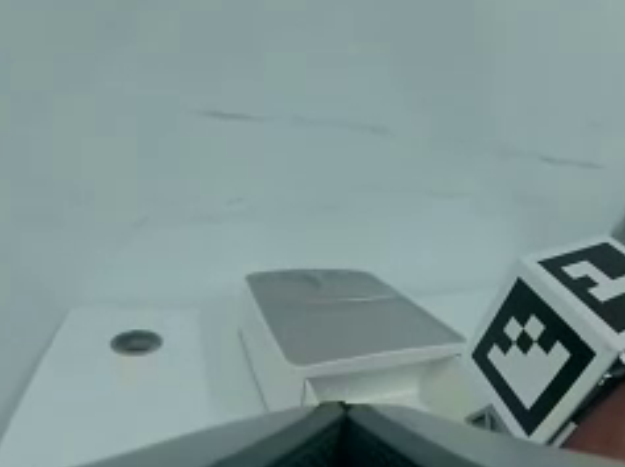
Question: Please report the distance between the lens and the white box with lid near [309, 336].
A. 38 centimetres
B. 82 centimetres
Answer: A

